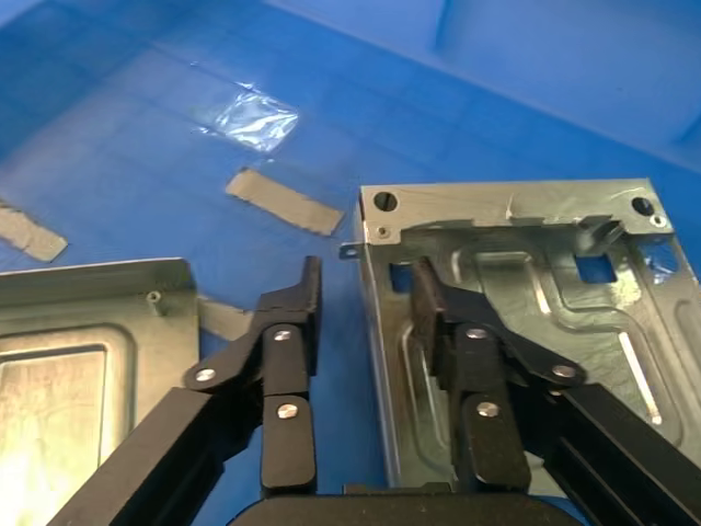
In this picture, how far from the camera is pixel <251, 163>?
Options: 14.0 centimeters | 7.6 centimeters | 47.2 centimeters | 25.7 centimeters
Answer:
25.7 centimeters
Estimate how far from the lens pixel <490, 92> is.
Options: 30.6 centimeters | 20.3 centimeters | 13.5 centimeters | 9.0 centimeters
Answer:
30.6 centimeters
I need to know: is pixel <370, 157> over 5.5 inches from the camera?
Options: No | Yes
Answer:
Yes
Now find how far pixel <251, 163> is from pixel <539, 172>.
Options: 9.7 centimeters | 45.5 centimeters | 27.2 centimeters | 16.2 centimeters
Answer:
16.2 centimeters
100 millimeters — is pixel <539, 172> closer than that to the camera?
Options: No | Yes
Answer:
No
